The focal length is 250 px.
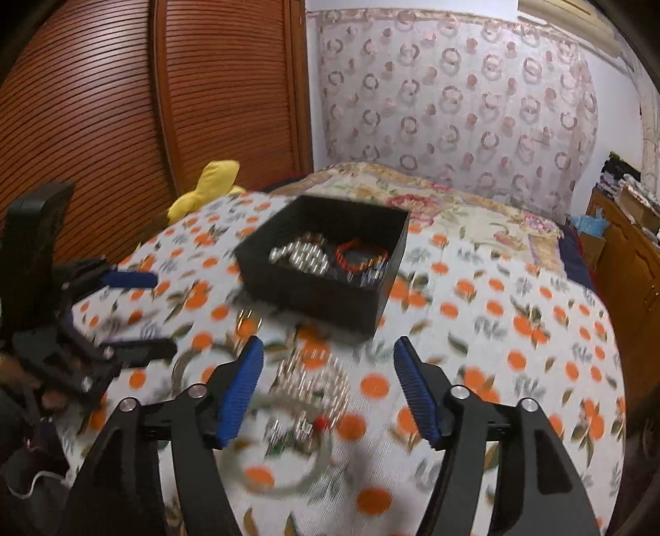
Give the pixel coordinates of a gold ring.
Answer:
[250,320]

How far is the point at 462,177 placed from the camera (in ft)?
5.537

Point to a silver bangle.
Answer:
[186, 363]

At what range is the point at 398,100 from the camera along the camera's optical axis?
1571mm

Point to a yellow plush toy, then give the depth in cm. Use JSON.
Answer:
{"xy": [206, 186], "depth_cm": 56.5}

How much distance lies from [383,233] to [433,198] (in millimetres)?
1000

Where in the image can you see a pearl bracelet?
(318, 379)

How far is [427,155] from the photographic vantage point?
5.693 feet

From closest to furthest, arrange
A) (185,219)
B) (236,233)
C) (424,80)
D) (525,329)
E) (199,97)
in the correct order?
(525,329)
(236,233)
(185,219)
(199,97)
(424,80)

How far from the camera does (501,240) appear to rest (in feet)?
2.713

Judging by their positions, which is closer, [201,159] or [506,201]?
[201,159]

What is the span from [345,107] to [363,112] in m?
0.168

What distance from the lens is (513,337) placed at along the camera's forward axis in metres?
0.185

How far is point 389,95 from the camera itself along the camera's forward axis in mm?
1575

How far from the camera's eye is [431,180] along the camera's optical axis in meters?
1.843

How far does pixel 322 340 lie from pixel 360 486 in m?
0.117

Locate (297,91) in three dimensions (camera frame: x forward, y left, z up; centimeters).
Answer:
(104.2, 16.1, 95.7)

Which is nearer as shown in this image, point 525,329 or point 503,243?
point 525,329

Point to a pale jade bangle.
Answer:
(314, 474)

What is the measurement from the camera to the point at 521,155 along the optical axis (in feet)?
4.285

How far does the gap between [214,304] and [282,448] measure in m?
0.156

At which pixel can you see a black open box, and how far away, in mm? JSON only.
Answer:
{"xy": [314, 293], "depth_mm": 192}

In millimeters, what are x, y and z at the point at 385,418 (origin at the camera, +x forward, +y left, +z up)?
(148, -38, -94)
